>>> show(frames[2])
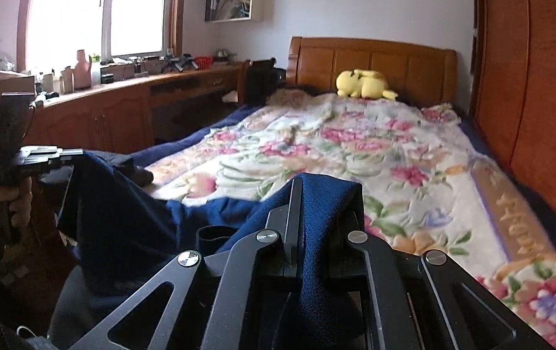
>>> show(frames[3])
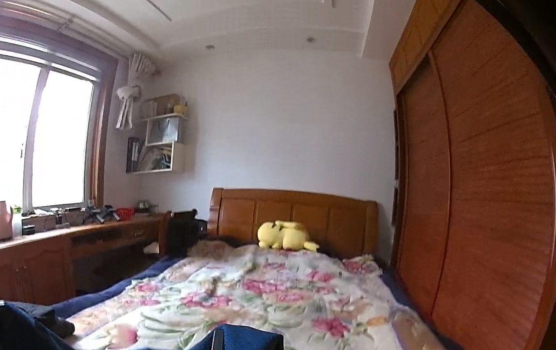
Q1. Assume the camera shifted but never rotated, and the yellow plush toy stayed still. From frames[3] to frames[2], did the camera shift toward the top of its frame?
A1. No

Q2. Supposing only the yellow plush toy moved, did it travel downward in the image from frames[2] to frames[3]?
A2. Yes

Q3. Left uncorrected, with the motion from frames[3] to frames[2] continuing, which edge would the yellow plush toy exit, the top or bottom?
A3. Top

